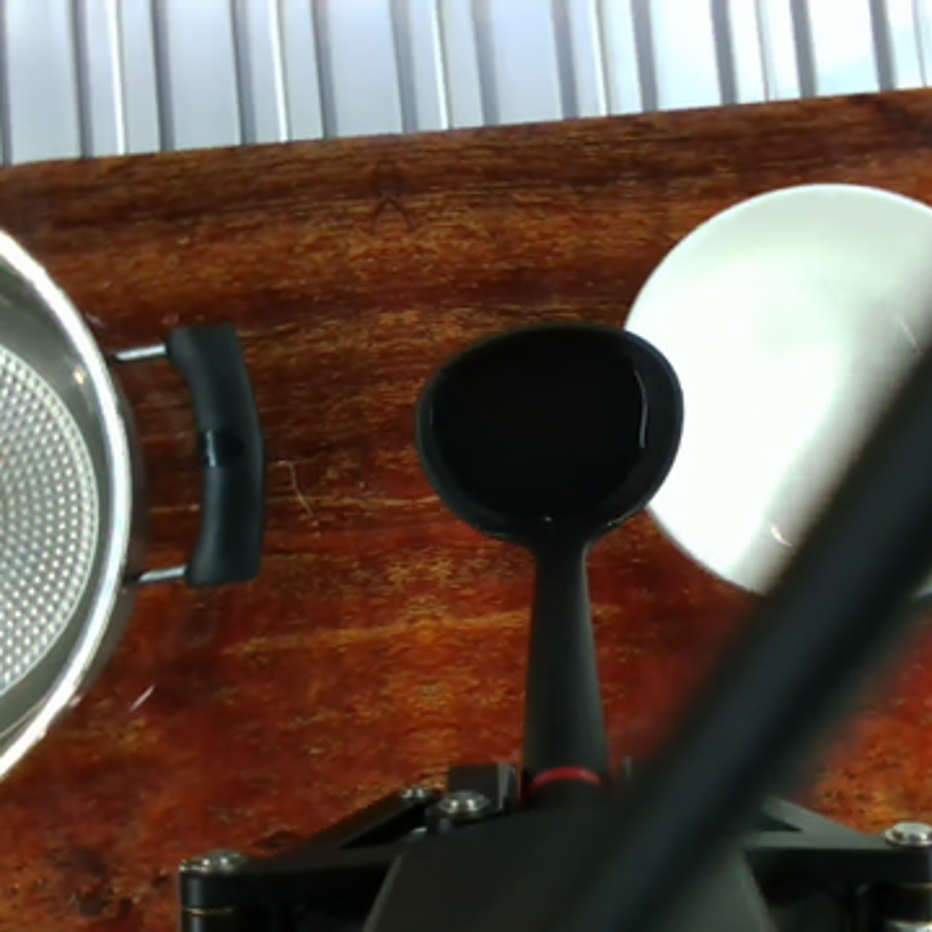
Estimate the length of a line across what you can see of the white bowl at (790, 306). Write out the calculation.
True size: about 16.8 cm
Edge pixels: (654, 515), (871, 189)
Size in the image = sqrt((871 - 654)^2 + (515 - 189)^2) = 392 px
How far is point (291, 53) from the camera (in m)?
0.591
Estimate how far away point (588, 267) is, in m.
0.583
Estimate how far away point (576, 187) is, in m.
0.586
